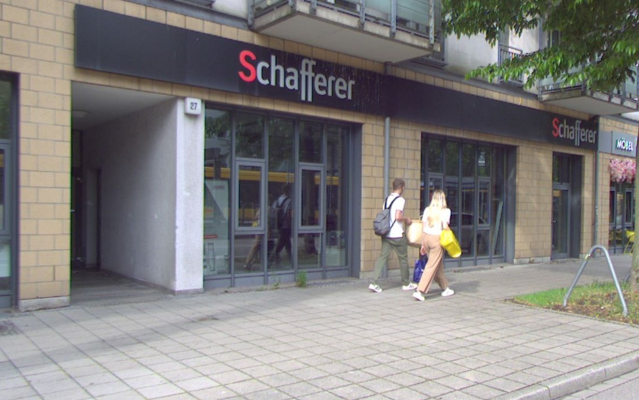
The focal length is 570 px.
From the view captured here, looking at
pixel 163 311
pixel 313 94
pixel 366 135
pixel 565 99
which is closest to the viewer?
pixel 163 311

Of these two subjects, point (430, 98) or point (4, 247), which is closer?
point (4, 247)

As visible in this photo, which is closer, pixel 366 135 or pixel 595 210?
pixel 366 135

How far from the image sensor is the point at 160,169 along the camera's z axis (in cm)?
943

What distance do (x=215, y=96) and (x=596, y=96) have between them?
33.1 feet

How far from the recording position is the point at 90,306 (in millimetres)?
7925

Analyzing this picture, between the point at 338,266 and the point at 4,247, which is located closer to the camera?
the point at 4,247

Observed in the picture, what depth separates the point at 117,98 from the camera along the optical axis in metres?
9.20

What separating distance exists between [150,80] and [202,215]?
296cm

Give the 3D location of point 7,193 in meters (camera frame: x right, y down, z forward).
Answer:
(-4.13, -0.07, 7.83)

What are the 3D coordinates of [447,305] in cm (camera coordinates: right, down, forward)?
(189, 150, 820)

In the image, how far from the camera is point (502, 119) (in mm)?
13456

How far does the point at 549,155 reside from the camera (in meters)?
15.1

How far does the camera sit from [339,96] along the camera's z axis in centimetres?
1051

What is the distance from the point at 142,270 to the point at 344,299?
372cm

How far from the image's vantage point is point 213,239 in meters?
10.9

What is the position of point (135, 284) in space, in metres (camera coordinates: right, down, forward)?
(-3.15, 1.40, 9.95)

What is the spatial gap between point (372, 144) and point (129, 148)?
4.55 metres

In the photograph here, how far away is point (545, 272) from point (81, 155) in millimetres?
10692

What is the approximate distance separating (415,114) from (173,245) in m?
5.58

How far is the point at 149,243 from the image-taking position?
9812 mm

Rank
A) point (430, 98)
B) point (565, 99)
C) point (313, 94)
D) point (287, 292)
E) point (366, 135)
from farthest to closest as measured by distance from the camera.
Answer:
point (565, 99)
point (430, 98)
point (366, 135)
point (313, 94)
point (287, 292)

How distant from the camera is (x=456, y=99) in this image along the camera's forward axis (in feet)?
40.9
